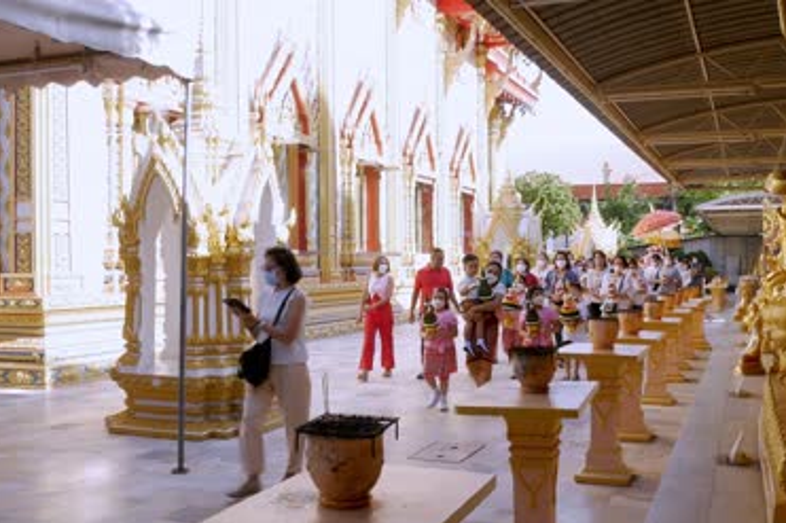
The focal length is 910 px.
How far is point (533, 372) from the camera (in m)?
4.426
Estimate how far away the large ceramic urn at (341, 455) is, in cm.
251.4
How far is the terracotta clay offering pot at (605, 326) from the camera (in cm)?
597.3
